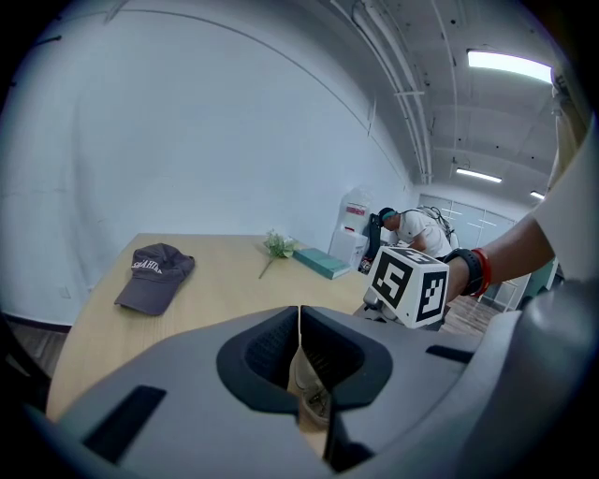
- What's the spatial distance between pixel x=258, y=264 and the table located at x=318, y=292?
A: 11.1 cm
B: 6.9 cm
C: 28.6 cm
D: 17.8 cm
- C
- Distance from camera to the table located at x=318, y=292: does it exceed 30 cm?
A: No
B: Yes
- B
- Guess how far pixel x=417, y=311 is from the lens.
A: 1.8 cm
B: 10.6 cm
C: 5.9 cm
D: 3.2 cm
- B
